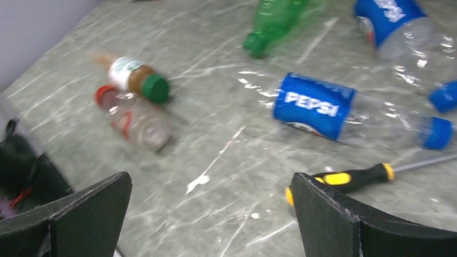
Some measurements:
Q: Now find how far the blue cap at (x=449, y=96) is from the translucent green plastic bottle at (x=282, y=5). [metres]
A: approx. 0.227 metres
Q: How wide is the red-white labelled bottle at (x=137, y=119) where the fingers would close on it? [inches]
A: approx. 2.2 inches
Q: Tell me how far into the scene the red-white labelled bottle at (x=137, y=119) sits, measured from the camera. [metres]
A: approx. 0.344 metres
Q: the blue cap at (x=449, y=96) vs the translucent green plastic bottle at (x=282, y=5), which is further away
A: the translucent green plastic bottle
